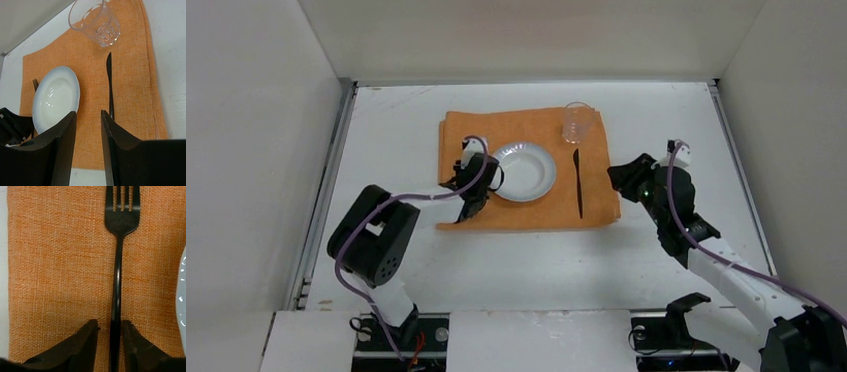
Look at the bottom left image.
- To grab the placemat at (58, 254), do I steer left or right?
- left
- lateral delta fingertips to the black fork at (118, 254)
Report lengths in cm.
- right: 0.4 centimeters
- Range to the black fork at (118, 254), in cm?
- 14.6 centimeters
